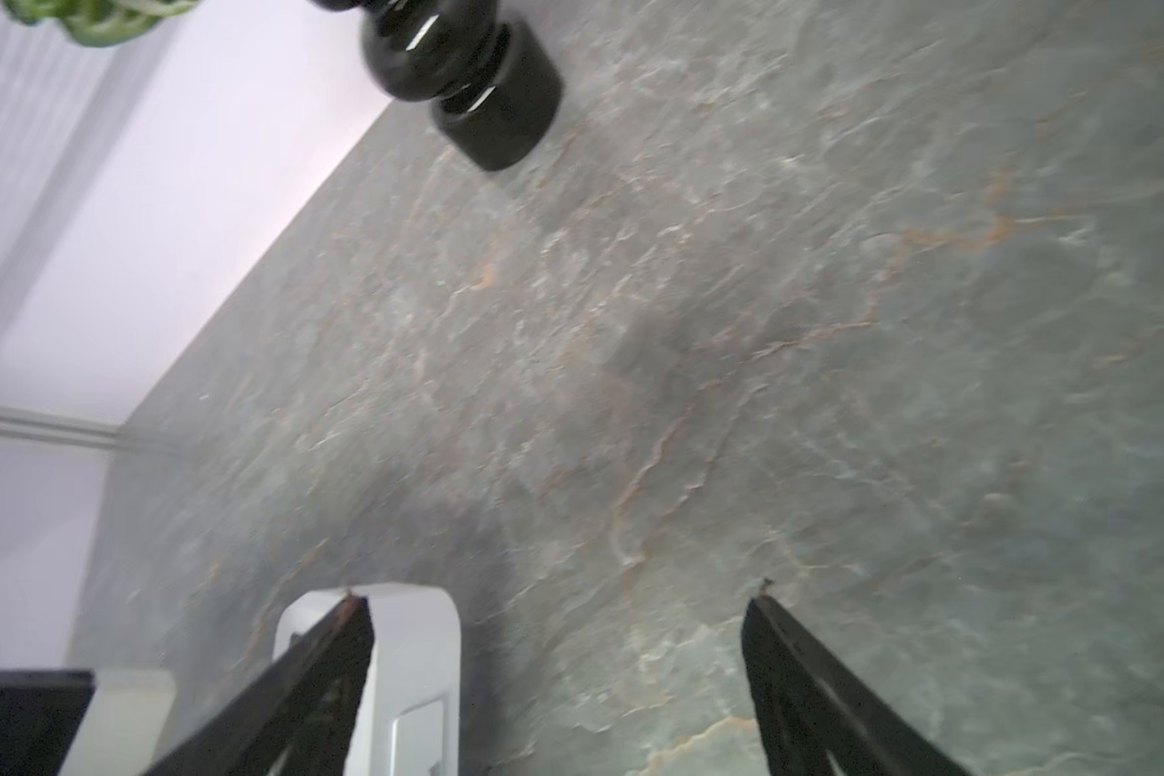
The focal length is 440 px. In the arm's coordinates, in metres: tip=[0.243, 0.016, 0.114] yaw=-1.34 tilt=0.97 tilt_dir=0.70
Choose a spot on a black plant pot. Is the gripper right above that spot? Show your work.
Black plant pot: pixel (461, 55)
Where the gripper would land: (699, 595)
Gap right in the image ~ -0.082 m
Gap up in the image ~ 0.264 m
Image right, in the arm's axes = (cos(yaw), sin(yaw)) = (cos(-1.34), sin(-1.34)) = (0.229, -0.973)
Image up, in the arm's axes = (-sin(yaw), cos(yaw)) = (0.973, 0.229)
Move = gap right * image right + gap up * image up = -0.082 * (0.229, -0.973) + 0.264 * (0.973, 0.229) = (0.238, 0.140) m
Goal = tip + move = (0.243, 0.016) + (0.238, 0.140) = (0.481, 0.156) m
Distance to move = sqrt(0.238**2 + 0.140**2) = 0.276 m
Lined up (within 0.02 m)? 0.276 >= 0.02, so no
